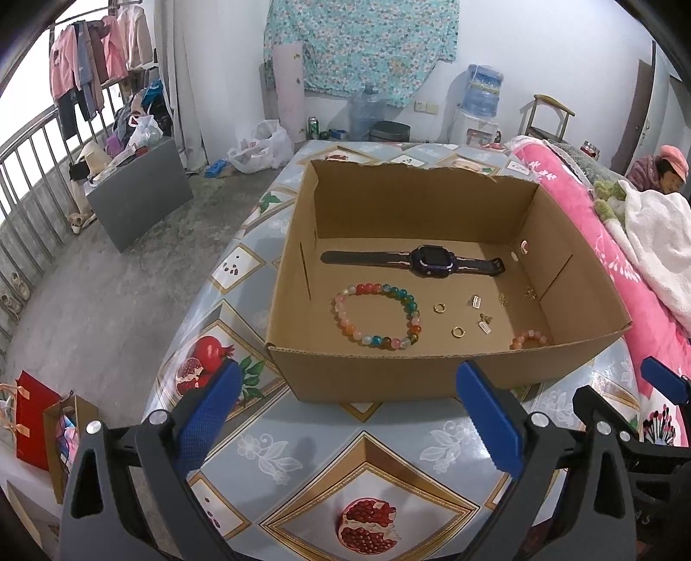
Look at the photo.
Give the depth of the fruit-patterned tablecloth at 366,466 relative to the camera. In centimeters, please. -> 18.1 centimeters
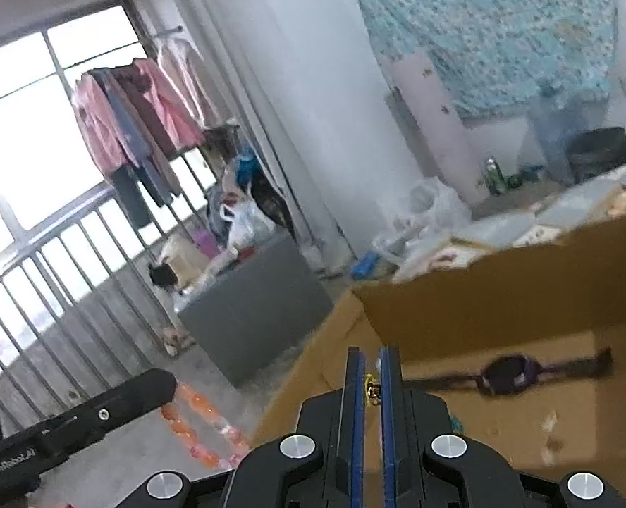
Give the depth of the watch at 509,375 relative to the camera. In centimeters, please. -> 34.2 centimeters
